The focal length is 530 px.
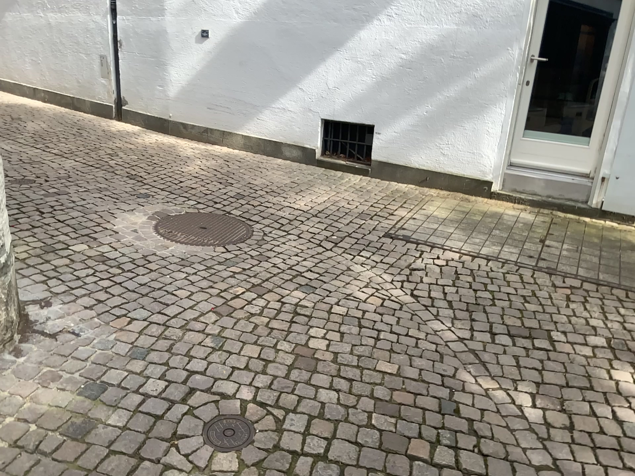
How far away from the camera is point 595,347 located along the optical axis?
2.73 meters

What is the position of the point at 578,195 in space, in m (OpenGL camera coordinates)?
(2.35, 0.38, -4.68)

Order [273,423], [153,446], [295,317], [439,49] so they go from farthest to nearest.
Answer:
[439,49], [295,317], [273,423], [153,446]

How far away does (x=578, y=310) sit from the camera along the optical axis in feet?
10.1

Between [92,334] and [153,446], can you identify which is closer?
[153,446]

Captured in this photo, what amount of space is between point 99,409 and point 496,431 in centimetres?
156

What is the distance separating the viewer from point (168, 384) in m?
2.20

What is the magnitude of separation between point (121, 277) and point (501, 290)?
90.2 inches

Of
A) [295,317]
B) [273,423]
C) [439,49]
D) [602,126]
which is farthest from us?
[439,49]

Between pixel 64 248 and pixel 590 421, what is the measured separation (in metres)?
3.03

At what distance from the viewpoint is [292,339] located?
2.60 m

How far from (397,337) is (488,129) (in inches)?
108

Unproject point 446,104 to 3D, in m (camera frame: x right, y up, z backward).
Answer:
(1.22, 1.22, -4.80)

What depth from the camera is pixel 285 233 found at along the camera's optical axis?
13.1ft

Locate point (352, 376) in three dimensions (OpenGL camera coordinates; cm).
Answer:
(18, -62, -236)

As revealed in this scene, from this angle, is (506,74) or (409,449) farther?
(506,74)

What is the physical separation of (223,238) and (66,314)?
1.39 metres

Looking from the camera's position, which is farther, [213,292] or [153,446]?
[213,292]

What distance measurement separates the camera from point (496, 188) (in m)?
4.84

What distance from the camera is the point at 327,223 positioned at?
4238 mm

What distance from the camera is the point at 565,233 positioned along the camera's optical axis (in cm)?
413

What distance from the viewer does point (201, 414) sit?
205 centimetres

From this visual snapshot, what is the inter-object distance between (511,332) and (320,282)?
1126 millimetres
